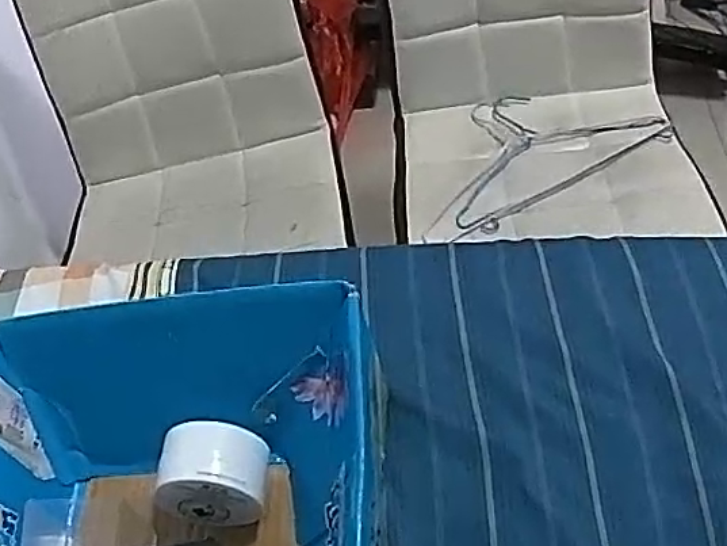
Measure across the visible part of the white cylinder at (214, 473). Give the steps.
Real span ≈ 6.2 cm
Edges: (159, 464), (264, 482)
Apparent span = √((264 − 159)² + (482 − 464)²) = 107 px
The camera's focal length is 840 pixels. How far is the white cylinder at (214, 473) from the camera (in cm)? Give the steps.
Depth = focal length × real span / apparent span = 840 × 6.2 / 107 = 48.7 cm
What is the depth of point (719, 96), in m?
1.760
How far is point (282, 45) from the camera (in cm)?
112.7
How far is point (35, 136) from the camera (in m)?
1.384
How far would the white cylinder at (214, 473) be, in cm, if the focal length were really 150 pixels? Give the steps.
Depth = focal length × real span / apparent span = 150 × 6.2 / 107 = 8.7 cm
